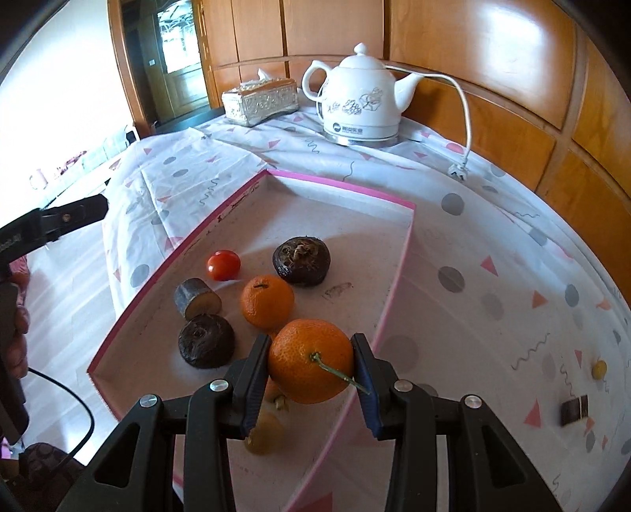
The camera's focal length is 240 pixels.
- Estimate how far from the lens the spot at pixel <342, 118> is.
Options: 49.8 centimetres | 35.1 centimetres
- 35.1 centimetres
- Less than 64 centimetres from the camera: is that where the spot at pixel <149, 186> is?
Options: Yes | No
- Yes
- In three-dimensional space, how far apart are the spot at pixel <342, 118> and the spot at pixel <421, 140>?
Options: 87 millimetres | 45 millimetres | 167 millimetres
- 167 millimetres
